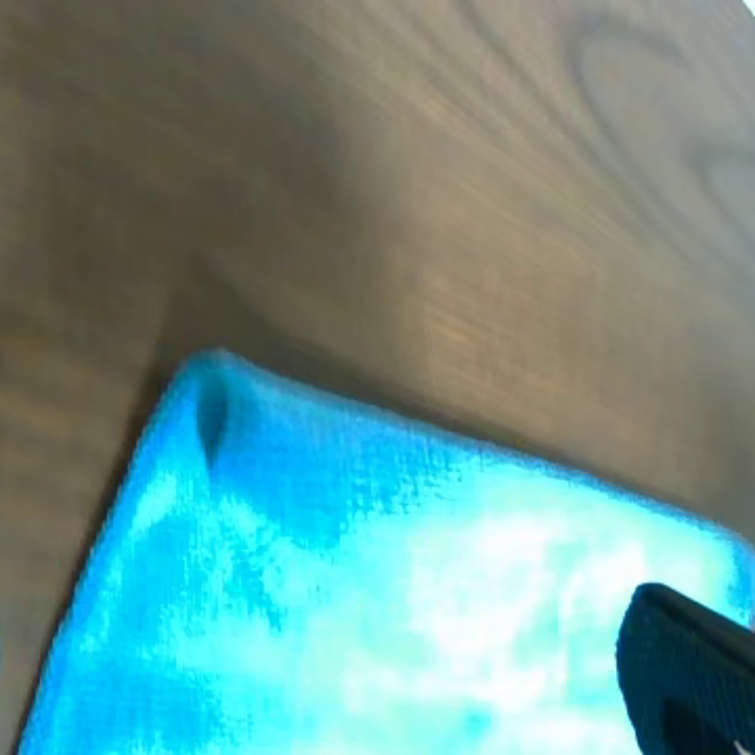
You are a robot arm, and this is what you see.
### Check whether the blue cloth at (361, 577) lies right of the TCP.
yes

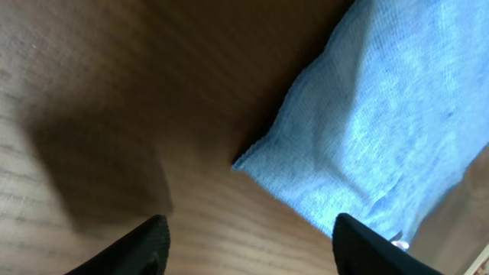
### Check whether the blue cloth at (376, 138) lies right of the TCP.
yes

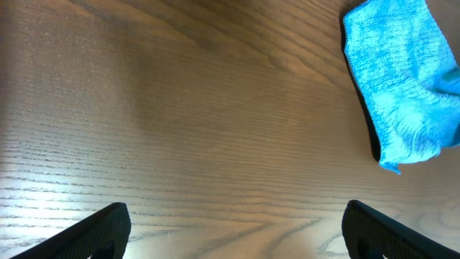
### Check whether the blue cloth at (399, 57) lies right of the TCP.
yes

